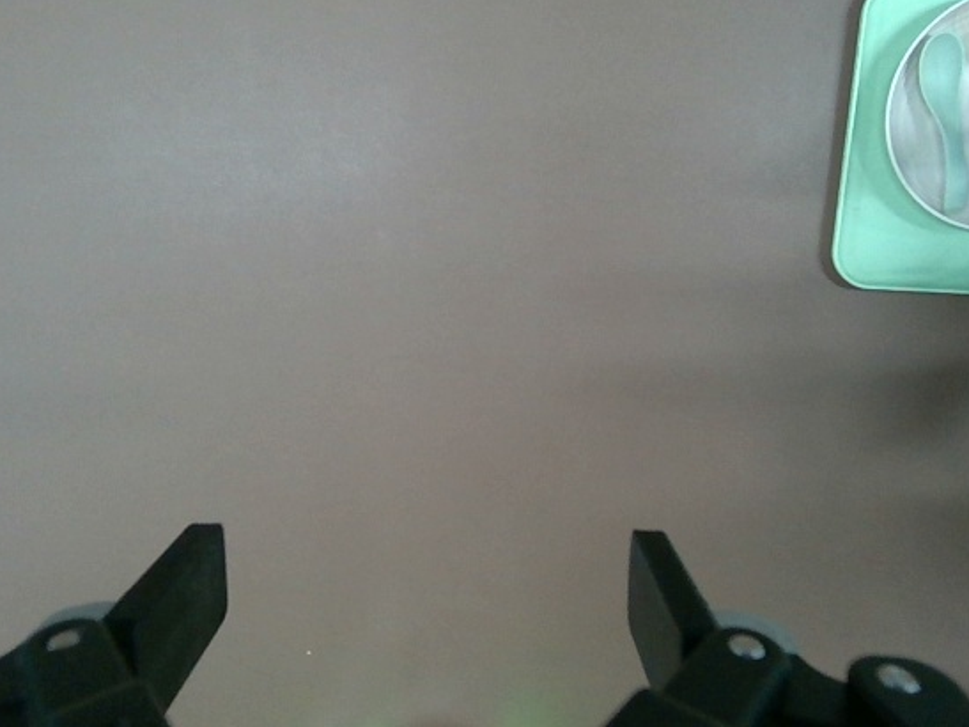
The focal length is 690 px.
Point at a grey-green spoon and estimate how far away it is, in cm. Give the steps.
Location: (945, 57)
Endpoints: (941, 34), (946, 213)
Apparent span = √((946 - 941)² + (213 - 34)²) = 179 px
Real span ≈ 15.1 cm
Depth = focal length × real span / apparent span = 690 × 15.1 / 179 = 58.2 cm
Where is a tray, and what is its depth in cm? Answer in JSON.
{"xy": [893, 243], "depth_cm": 60.7}
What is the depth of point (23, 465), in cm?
67.8
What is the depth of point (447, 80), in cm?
60.7
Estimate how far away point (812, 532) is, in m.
0.650
